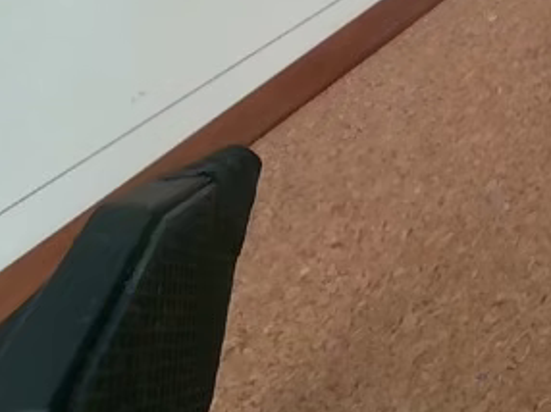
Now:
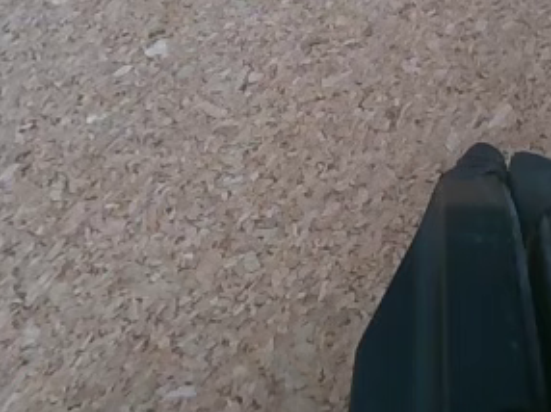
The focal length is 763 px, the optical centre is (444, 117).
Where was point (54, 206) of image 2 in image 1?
out of view
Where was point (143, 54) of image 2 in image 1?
out of view
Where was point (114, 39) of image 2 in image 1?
out of view
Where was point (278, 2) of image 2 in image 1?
out of view
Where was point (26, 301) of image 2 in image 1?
out of view
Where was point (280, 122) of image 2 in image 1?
out of view
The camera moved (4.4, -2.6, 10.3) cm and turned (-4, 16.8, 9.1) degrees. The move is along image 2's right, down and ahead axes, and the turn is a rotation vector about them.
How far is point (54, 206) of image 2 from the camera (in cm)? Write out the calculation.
In image 1: out of view, so can't triangulate
Estimated depth ~ 11.4 cm
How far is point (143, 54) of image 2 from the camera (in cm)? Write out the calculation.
In image 1: out of view, so can't triangulate
Estimated depth ~ 13.5 cm
